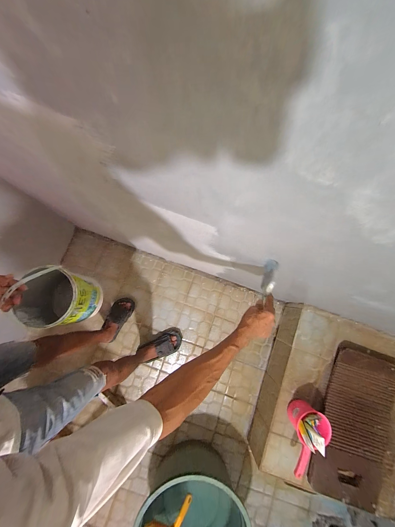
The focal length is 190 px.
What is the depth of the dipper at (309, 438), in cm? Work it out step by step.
Edge pixels: (292, 399), (301, 478)
True span ≈ 34.7 cm
Span in the image = √((301 - 292)² + (478 - 399)²) = 80 px
Depth = focal length · true span / span in the image = 190 · 34.7 / 80 = 82.4 cm
